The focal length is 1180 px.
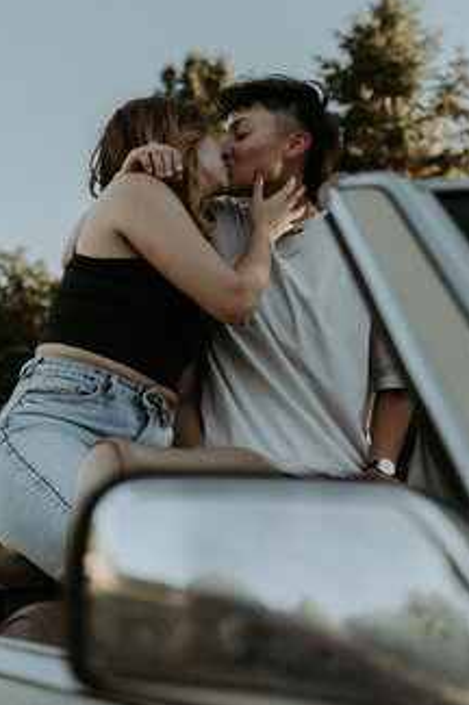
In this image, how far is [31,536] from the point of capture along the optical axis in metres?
1.97

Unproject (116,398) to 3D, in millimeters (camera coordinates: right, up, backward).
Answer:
(-231, -88, -2309)

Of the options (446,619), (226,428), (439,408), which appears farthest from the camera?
(226,428)

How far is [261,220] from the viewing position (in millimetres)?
2662

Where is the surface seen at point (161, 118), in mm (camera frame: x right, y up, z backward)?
(-167, 539, -2683)

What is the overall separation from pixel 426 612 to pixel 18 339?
3069 cm

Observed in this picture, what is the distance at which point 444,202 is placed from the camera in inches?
49.1

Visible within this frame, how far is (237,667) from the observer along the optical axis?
808 millimetres

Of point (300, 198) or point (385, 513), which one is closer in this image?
point (385, 513)

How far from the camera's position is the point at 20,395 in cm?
233

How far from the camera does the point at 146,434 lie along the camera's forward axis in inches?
92.1

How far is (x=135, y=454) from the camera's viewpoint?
4.72 feet

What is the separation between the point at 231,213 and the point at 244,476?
2.11 m

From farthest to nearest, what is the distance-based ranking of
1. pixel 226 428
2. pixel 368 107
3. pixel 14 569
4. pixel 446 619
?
pixel 368 107 > pixel 226 428 > pixel 14 569 > pixel 446 619

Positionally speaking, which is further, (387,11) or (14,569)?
(387,11)

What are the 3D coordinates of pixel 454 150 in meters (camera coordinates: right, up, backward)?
(4.80, 4.40, -25.54)

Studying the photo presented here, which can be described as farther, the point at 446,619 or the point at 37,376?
the point at 37,376

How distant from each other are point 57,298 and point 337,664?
5.83ft

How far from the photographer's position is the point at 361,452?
2699 millimetres

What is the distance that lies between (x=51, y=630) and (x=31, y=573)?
1.55 feet

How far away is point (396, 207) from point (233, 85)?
1962mm

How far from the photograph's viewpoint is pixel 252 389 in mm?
2622

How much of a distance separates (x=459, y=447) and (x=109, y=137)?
1.96 metres
